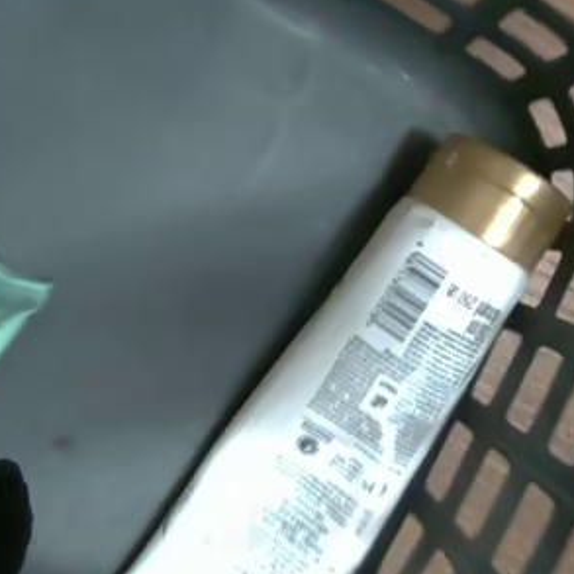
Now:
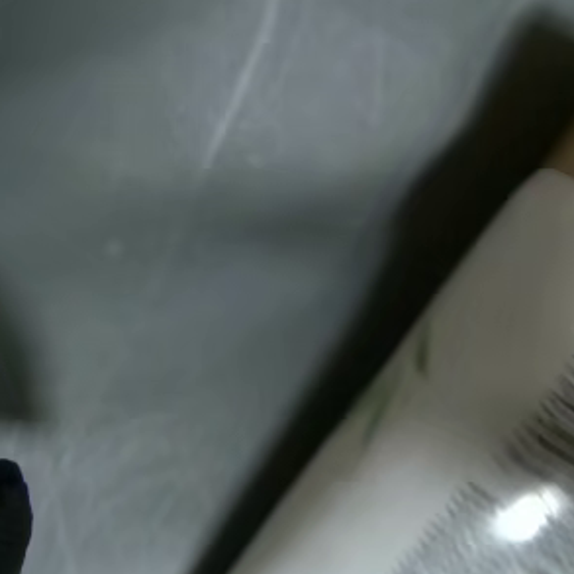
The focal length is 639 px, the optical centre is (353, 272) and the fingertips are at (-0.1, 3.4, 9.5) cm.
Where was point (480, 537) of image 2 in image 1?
[359, 367]
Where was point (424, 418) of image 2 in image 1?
[338, 306]
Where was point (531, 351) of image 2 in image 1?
[384, 269]
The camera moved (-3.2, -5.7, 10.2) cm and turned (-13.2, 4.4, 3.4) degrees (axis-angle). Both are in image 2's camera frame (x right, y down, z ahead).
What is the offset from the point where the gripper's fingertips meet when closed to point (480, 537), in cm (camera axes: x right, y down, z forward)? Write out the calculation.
Same point in image 1: (359, 367)
Lens distortion: small
With the camera's turn undone = (359, 367) rotated by (13.2, -4.4, -3.4) degrees = (311, 220)
Shift in y = 220 - 537 = -317 px
Pixels from centre = 220 - 272 = -52 px
Depth = (focal length × move down - pixels from centre × move ahead) / shift = (639 × (-5.7) - (-52) × 10.2) / (-317) = (-3642.3 - (-530.4)) / (-317) = -3111.9 / (-317) = 9.8 cm
Right of the camera = (x - centre x) × depth / focal length = (480 - 353) × 9.8 / 639 = 1.9 cm
Down from the camera = (y - centre y) × depth / focal length = (537 - 272) × 9.8 / 639 = 4.1 cm
From the fingertips = (right, down, depth) - fingertips = (1.9, 4.1, 9.8) - (-0.1, 3.4, 9.5) = (2.0, 0.7, 0.3) cm
Would the fingertips close on that exact spot? maybe
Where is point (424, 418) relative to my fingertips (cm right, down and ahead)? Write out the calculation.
Same point in image 1: (338, 306)
Lens distortion: small
With the camera's turn undone = (338, 306) rotated by (13.2, -4.4, -3.4) degrees = (286, 160)
Shift in y = 160 - 418 = -258 px
Pixels from centre = 160 - 272 = -112 px
Depth = (focal length × move down - pixels from centre × move ahead) / shift = (639 × (-5.7) - (-112) × 10.2) / (-258) = (-3642.3 - (-1142.4)) / (-258) = -2499.9 / (-258) = 9.7 cm
Right of the camera = (x - centre x) × depth / focal length = (424 - 353) × 9.7 / 639 = 1.1 cm
Down from the camera = (y - centre y) × depth / focal length = (418 - 272) × 9.7 / 639 = 2.2 cm
From the fingertips = (right, down, depth) - fingertips = (1.1, 2.2, 9.7) - (-0.1, 3.4, 9.5) = (1.2, -1.2, 0.2) cm
Would the fingertips close on that exact spot? maybe
